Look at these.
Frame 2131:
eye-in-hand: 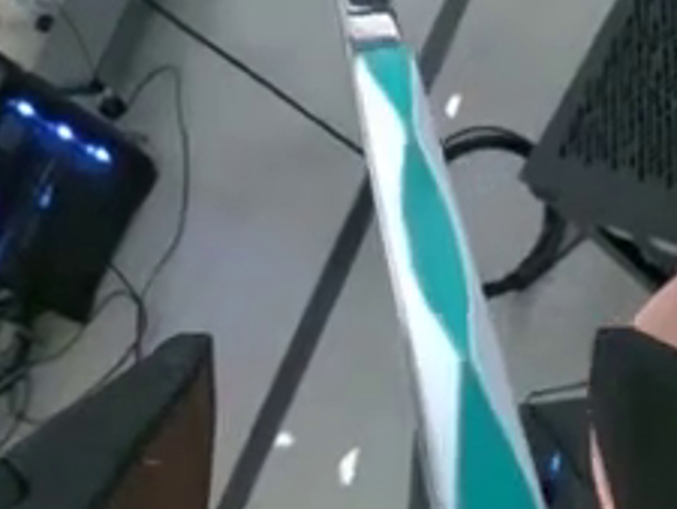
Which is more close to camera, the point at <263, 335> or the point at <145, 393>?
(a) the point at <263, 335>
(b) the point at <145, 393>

b

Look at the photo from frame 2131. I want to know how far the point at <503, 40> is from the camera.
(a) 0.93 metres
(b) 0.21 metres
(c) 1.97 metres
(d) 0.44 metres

c

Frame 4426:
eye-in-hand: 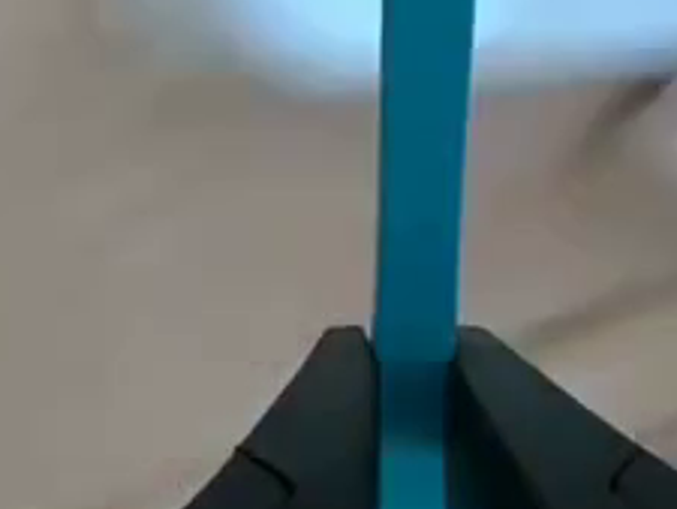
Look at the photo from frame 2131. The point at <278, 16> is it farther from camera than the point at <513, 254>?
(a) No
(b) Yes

b

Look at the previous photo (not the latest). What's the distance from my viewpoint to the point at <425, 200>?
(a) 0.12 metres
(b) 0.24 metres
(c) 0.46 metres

a

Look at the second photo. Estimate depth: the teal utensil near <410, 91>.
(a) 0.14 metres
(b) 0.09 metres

b

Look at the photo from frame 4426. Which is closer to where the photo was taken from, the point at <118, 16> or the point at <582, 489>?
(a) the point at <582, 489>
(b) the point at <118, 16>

a

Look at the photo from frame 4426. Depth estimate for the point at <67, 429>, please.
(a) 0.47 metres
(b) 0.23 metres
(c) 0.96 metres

b

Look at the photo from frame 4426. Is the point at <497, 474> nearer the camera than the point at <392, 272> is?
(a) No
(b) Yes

b

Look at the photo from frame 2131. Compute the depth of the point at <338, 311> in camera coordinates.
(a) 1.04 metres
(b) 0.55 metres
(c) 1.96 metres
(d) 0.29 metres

c

